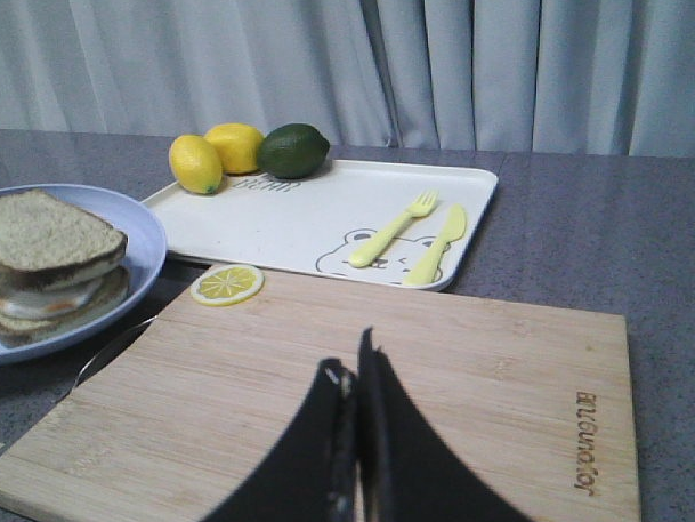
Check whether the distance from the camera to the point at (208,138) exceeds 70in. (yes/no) No
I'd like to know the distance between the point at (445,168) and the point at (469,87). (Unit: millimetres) 131mm
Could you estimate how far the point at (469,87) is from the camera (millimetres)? 711mm
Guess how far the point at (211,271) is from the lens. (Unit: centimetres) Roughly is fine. 47cm
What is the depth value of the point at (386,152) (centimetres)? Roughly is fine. 76cm
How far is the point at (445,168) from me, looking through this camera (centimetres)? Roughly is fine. 66cm
